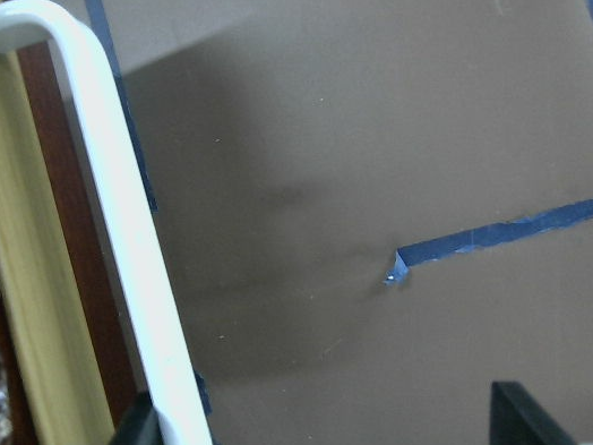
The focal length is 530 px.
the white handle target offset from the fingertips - 9.3 cm left, 11.1 cm up, 0.6 cm forward
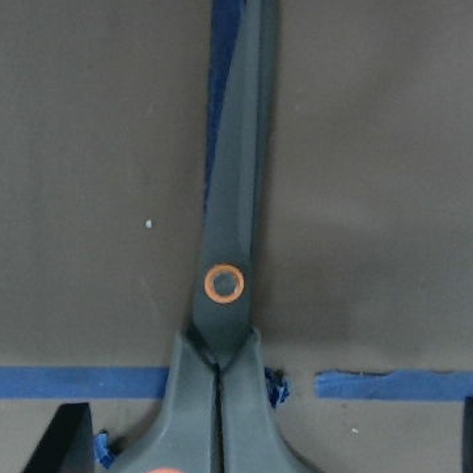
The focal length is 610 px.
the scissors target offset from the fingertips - 1.6 cm left, 1.5 cm down, 1.5 cm forward
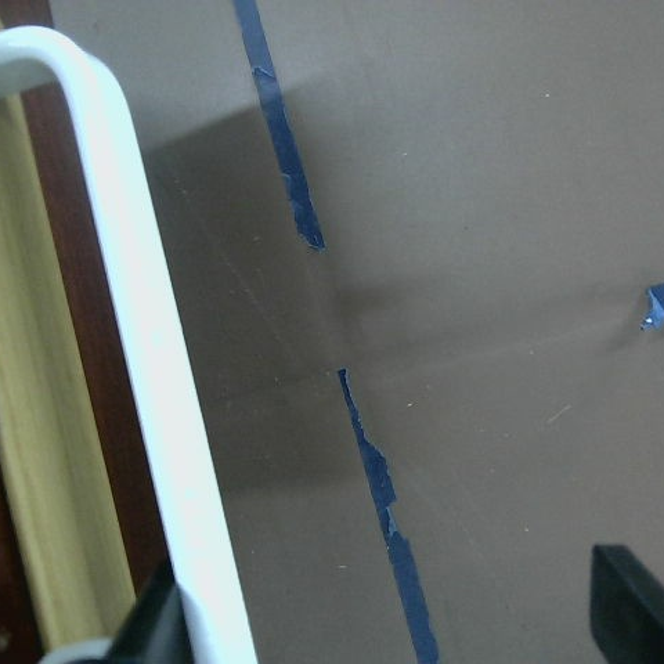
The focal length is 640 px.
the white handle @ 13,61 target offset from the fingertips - 9.0 cm left, 12.2 cm up, 0.5 cm forward
